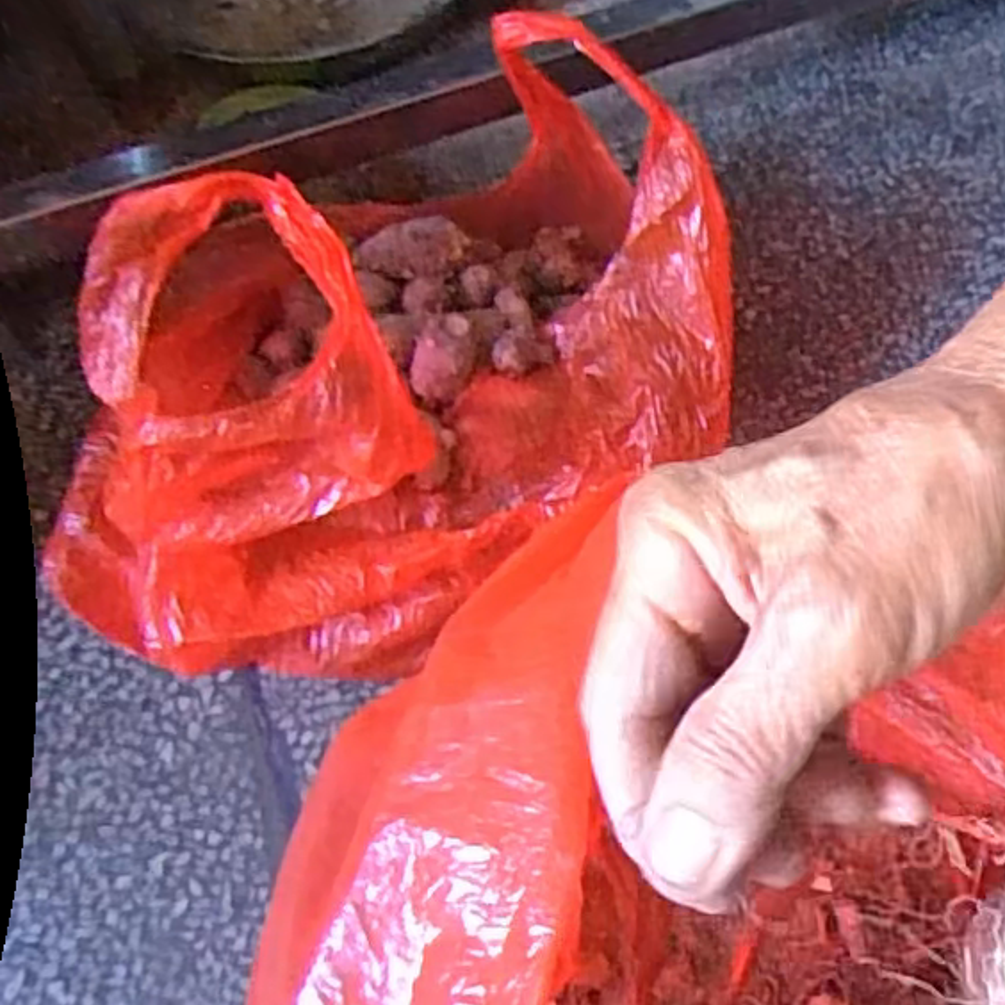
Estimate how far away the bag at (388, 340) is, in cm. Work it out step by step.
Opposite edges: (78, 344), (734, 344)
Physical size: about 22.8 cm
Size in the image = 734 - 78 = 656 px
Focal length: about 1050 px
Depth = focal length * physical size / size in the image = 1050 * 22.8 / 656 = 36.5 cm
